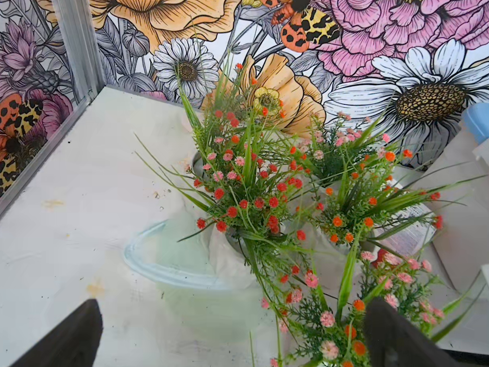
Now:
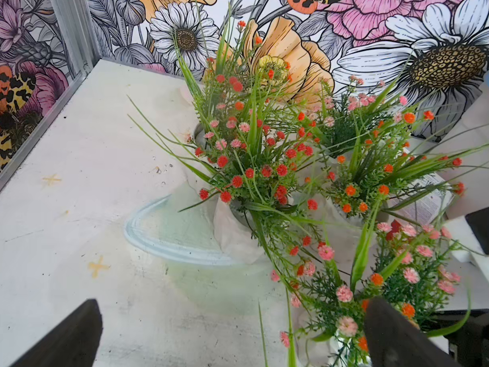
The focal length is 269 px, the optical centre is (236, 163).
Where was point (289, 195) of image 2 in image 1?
[281, 223]
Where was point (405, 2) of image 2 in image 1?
[389, 44]
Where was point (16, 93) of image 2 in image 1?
[23, 119]
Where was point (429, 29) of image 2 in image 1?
[411, 69]
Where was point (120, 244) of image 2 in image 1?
[117, 268]
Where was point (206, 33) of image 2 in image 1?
[206, 65]
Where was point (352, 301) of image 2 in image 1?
[335, 326]
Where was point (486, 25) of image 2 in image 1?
[463, 67]
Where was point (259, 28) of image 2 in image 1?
[256, 62]
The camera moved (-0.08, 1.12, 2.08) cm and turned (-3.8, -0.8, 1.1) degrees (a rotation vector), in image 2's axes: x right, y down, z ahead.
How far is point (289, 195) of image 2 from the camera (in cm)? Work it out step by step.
Match in image 1: (281, 223)
Lens distortion: small
With the camera's turn undone = (281, 223) rotated by (3.8, 0.8, -1.1) degrees = (285, 204)
Shift in y = 204 - 195 = 9 px, too small to triangulate
Depth ≈ 26.3 cm
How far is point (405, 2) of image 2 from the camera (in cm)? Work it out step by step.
Match in image 1: (389, 44)
Lens distortion: small, but non-square pixels can throw off triangulation
Depth ≈ 38.9 cm
